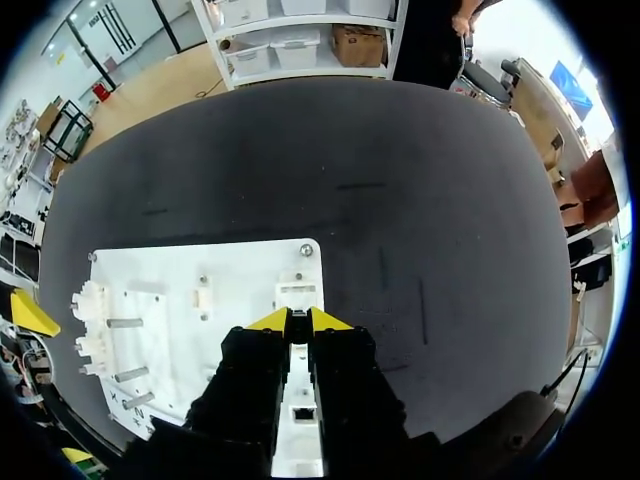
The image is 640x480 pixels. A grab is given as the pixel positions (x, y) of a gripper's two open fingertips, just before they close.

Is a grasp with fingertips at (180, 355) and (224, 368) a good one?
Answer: No

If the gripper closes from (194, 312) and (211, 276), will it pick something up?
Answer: No

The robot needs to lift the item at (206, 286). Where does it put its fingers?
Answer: [[188, 291], [223, 300]]

